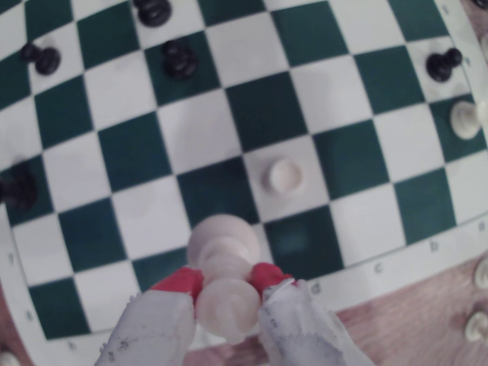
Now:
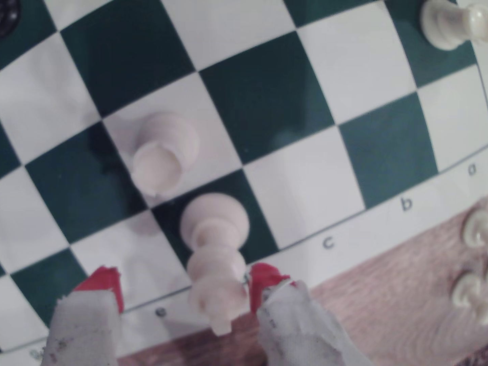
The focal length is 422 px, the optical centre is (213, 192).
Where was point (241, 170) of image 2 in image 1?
[327, 204]
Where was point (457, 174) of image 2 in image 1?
[471, 228]
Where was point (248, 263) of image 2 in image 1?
[322, 275]
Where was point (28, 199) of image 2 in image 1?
[171, 201]
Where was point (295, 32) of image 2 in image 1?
[371, 119]
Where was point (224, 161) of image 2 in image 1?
[318, 197]
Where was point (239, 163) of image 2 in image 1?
[327, 199]
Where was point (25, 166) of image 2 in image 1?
[176, 176]
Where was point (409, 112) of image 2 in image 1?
[438, 180]
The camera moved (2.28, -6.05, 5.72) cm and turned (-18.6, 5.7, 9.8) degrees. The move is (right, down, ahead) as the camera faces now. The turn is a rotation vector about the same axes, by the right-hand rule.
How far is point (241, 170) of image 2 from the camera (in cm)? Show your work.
Same point in image 1: (327, 204)
Lens distortion: small
Without the rotation = (327, 204) rotated by (18.6, -5.7, -9.8) degrees = (276, 48)
Parallax in y = 48 - 170 = -122 px
Pixels from centre = 48 - 192 = -144 px
Depth = (focal length * move down - pixels from centre * move ahead) / parallax = (422 * (-6.05) - (-144) * 5.72) / (-122) = (-2553.1 - (-823.68)) / (-122) = -1729.42 / (-122) = 14.2 cm
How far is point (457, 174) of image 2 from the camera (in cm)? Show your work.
Same point in image 1: (471, 228)
Lens distortion: too large to triangulate
Depth by eye ~ 14.6 cm
